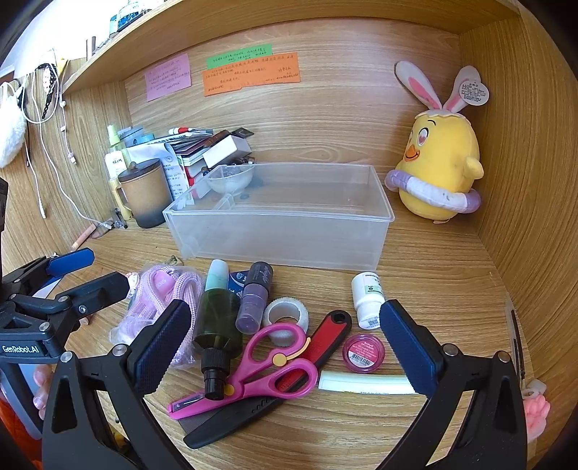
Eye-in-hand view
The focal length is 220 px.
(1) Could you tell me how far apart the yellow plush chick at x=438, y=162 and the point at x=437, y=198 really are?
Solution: Best guess: 53 mm.
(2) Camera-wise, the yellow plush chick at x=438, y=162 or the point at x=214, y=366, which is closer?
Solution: Closer: the point at x=214, y=366
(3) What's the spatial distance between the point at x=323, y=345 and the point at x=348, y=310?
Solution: That's roughly 53 mm.
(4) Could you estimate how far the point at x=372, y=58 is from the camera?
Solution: Estimated at 275 mm.
